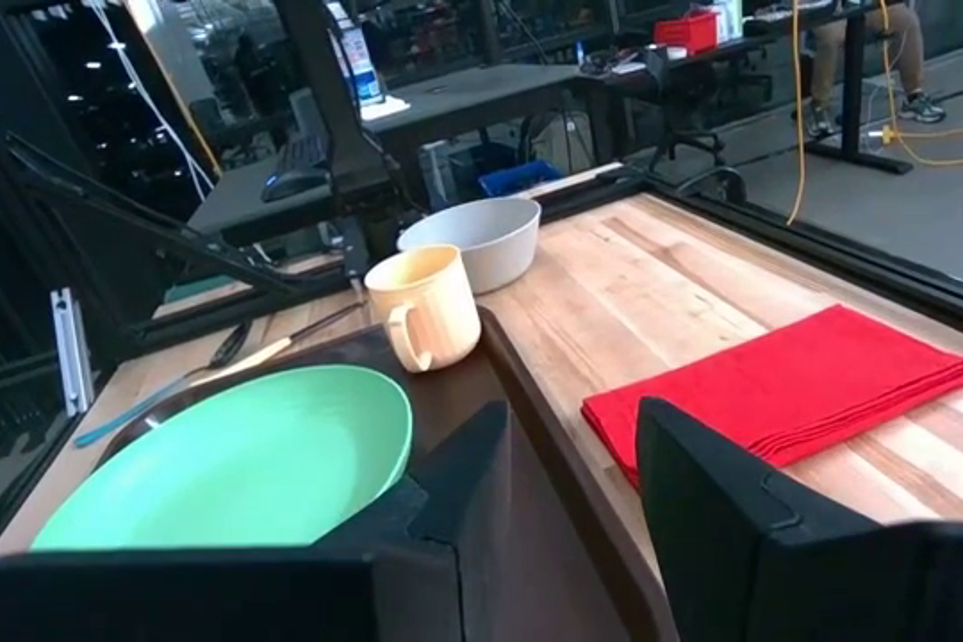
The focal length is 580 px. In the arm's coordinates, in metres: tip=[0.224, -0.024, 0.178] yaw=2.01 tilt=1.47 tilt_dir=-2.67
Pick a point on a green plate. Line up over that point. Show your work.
Green plate: pixel (268, 462)
Spot straight below the gripper: below the image
Offset right in the image: about -0.259 m
Offset up in the image: about 0.263 m
Image right, in the arm's axes = (cos(yaw), sin(yaw)) = (cos(2.01), sin(2.01)) = (-0.425, 0.905)
Image up, in the arm's axes = (-sin(yaw), cos(yaw)) = (-0.905, -0.425)
Move = offset right * image right + offset up * image up = -0.259 * (-0.425, 0.905) + 0.263 * (-0.905, -0.425) = (-0.128, -0.346) m
Target = tip + move = (0.224, -0.024) + (-0.128, -0.346) = (0.096, -0.370) m
Length of the move = sqrt((-0.128)^2 + (-0.346)^2) = 0.369 m
Lined up before moving (within 0.02 m)? 0.369 >= 0.02, so no
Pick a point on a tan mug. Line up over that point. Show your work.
Tan mug: pixel (452, 320)
Spot straight below the gripper: below the image
Offset right in the image: about -0.104 m
Offset up in the image: about 0.353 m
Image right, in the arm's axes = (cos(yaw), sin(yaw)) = (cos(2.01), sin(2.01)) = (-0.425, 0.905)
Image up, in the arm's axes = (-sin(yaw), cos(yaw)) = (-0.905, -0.425)
Move = offset right * image right + offset up * image up = -0.104 * (-0.425, 0.905) + 0.353 * (-0.905, -0.425) = (-0.275, -0.244) m
Target = tip + move = (0.224, -0.024) + (-0.275, -0.244) = (-0.051, -0.268) m
Length of the move = sqrt((-0.275)^2 + (-0.244)^2) = 0.368 m
Lined up before moving (within 0.02 m)? 0.368 >= 0.02, so no
